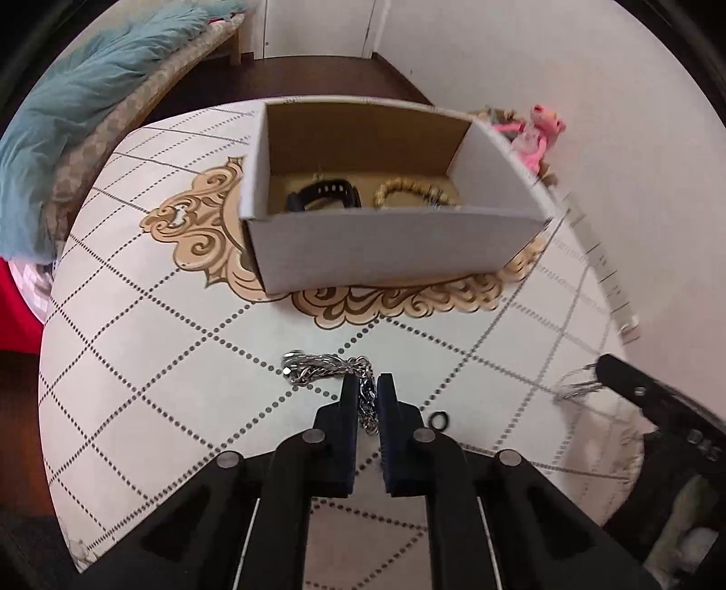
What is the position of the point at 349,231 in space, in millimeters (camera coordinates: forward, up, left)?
(121, 34, 8)

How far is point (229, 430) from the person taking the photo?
12.6 centimetres

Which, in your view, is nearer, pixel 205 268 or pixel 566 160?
pixel 205 268

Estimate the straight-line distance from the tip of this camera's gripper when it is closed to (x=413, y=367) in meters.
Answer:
0.041

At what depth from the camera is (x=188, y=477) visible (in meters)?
0.108

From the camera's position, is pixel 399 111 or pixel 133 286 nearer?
pixel 133 286

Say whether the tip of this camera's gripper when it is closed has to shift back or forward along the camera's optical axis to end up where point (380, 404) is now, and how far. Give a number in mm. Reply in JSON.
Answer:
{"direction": "back", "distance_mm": 34}

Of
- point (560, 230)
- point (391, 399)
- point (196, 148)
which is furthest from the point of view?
point (560, 230)

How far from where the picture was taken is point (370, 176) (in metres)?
0.220

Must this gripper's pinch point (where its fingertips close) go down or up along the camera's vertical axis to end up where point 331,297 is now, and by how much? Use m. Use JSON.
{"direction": "up", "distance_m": 0.041}

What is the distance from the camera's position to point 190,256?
0.162 meters

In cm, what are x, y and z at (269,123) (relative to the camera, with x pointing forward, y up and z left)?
(15.9, 13.2, 6.9)

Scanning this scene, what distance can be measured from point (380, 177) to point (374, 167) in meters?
0.010

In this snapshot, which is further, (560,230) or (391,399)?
(560,230)

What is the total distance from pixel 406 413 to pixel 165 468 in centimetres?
13.9

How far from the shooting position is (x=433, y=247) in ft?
0.489

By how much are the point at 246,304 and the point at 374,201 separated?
0.123 metres

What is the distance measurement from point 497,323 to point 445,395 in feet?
0.226

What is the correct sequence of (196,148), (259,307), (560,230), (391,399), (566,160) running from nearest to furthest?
(391,399)
(259,307)
(196,148)
(560,230)
(566,160)

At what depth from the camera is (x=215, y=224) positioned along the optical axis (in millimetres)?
176

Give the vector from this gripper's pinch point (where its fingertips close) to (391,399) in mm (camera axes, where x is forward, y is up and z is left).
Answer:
(-33, 1, -10)

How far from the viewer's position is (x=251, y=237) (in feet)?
0.361

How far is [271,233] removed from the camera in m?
0.111

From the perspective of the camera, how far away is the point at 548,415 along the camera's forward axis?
0.531 ft

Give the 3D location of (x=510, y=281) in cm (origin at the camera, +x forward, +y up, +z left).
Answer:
(20.5, 2.2, -11.8)

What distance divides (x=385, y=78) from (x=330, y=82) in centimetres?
43.1

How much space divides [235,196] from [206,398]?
15.2 cm
